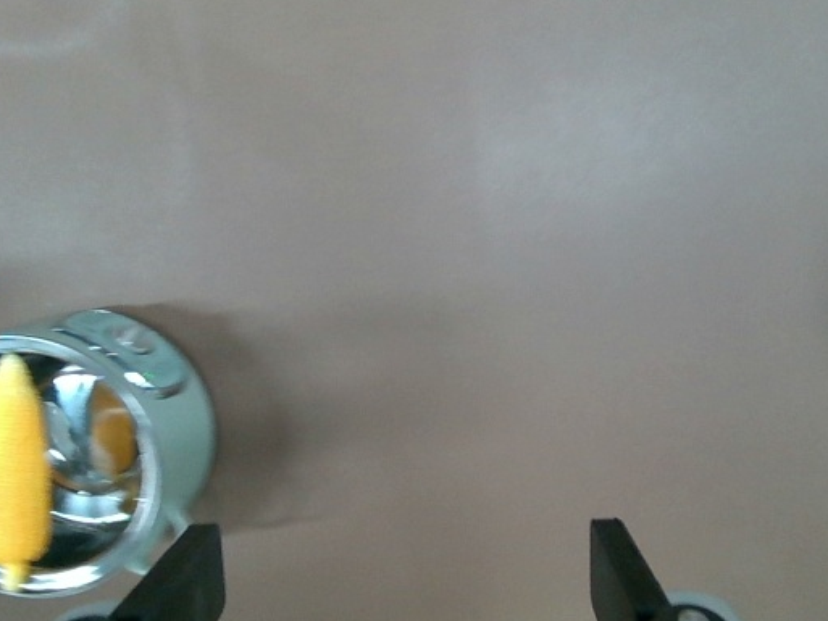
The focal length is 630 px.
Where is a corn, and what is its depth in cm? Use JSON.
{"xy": [15, 487], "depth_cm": 51.3}
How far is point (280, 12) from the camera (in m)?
0.601
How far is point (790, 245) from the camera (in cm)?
61.3
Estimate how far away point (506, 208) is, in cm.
61.9
